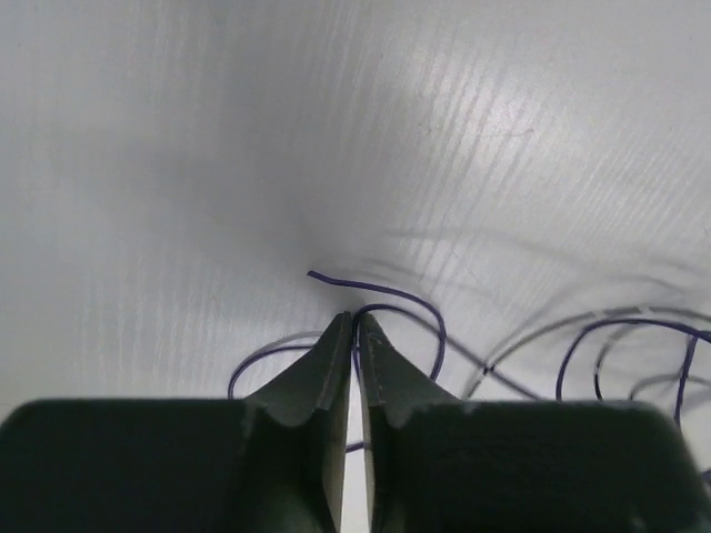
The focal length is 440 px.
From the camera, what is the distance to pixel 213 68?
0.11 meters

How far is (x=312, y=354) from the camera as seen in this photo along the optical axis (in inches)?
4.12

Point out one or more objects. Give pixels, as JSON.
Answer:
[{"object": "purple cable", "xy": [441, 329]}]

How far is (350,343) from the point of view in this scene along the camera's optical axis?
113 millimetres

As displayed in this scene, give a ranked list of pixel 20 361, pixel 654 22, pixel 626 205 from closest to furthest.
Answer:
pixel 654 22 → pixel 626 205 → pixel 20 361

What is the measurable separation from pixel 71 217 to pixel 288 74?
79 mm

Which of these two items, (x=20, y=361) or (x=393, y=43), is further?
(x=20, y=361)

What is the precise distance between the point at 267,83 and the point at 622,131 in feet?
0.33

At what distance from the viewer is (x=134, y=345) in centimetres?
15.6

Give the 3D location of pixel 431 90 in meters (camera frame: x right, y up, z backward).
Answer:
(0.023, 0.051, -0.116)

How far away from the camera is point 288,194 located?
0.13 meters

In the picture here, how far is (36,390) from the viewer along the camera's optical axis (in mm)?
166

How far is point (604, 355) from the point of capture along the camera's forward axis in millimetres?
161

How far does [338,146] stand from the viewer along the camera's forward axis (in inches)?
4.83

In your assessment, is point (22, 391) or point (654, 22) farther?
point (22, 391)

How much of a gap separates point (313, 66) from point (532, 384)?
138 mm

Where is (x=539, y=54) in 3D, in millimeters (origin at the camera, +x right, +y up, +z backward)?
(52, 60, -112)
